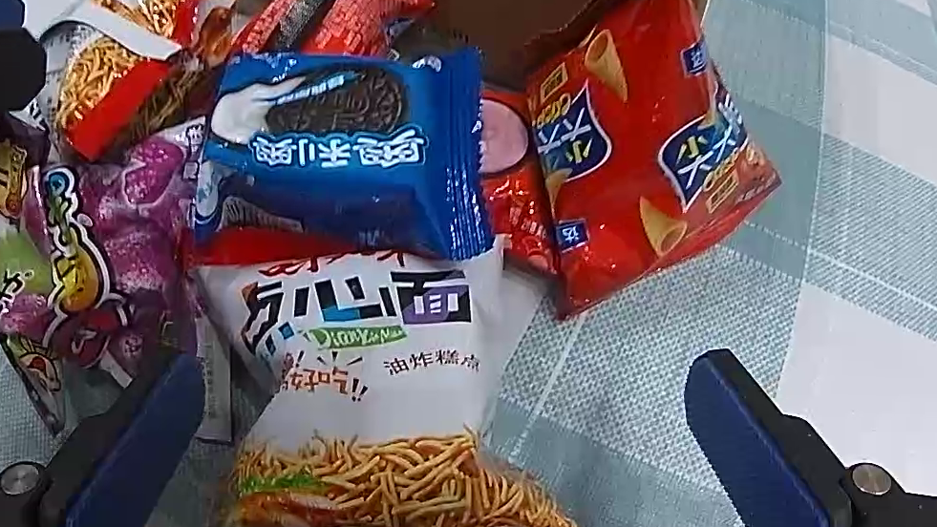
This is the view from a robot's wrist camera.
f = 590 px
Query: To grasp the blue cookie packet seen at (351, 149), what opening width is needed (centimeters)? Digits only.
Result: 7.0
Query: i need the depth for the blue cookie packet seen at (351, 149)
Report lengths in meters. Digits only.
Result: 0.138
